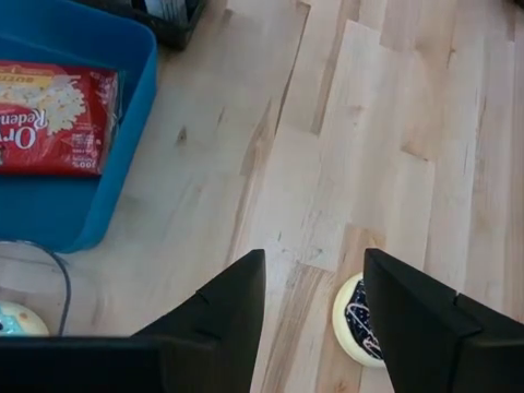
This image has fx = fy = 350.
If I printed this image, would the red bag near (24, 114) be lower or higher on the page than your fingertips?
higher
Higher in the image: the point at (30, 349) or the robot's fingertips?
the robot's fingertips
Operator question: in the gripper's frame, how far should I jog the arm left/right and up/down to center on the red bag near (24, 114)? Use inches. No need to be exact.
9 in to the left, 1 in up
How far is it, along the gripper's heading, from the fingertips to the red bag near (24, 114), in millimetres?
~187 mm
